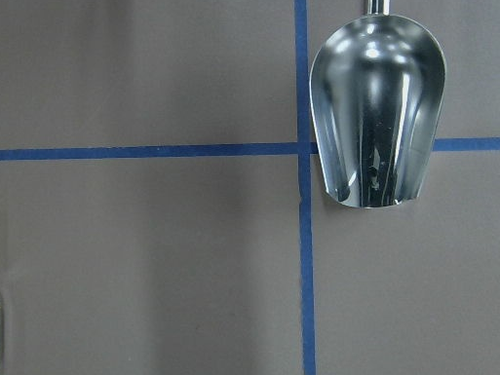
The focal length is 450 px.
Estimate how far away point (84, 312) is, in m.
0.40
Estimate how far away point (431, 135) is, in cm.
33.8
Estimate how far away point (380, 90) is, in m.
0.34
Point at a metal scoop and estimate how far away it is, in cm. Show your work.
Position in the image: (377, 79)
Edges: (317, 53), (445, 72)
Size in the image = √((445 - 317)² + (72 - 53)²) = 129 px
Actual size ≈ 9.3 cm
Depth = focal length × actual size / size in the image = 450 × 9.3 / 129 = 32.4 cm
